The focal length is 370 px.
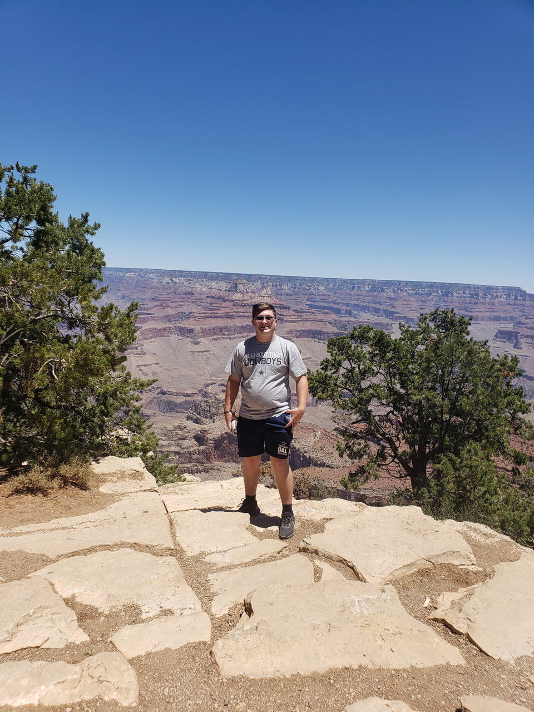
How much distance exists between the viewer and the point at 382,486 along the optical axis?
3894 cm

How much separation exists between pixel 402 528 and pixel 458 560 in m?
0.65

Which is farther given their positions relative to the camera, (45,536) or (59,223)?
(59,223)

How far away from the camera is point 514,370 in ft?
44.3

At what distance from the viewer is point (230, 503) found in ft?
16.9

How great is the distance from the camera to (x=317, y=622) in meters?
2.25

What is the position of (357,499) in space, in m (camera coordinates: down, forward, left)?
(9.40, 23.88, -5.91)

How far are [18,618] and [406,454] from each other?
47.4ft

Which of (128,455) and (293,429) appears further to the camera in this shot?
(128,455)

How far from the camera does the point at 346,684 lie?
1859 mm

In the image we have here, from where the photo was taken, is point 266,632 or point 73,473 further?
point 73,473

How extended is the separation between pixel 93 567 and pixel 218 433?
54769mm

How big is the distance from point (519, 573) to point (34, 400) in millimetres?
5684

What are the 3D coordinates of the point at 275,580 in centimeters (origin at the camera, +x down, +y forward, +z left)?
(174, 283, -6)

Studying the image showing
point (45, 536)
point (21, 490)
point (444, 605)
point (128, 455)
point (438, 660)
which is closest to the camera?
point (438, 660)

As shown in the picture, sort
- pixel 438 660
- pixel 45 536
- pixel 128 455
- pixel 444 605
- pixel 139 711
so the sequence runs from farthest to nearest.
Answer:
1. pixel 128 455
2. pixel 45 536
3. pixel 444 605
4. pixel 438 660
5. pixel 139 711

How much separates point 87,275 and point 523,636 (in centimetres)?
1053

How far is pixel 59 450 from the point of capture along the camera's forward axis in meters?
4.83

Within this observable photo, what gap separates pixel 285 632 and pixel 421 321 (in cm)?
1780

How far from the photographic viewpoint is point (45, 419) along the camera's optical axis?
447 centimetres

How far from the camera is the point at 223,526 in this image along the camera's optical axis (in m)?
3.90

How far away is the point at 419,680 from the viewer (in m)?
1.90

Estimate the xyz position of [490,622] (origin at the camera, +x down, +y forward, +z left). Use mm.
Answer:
(1728, 2365, -1447)
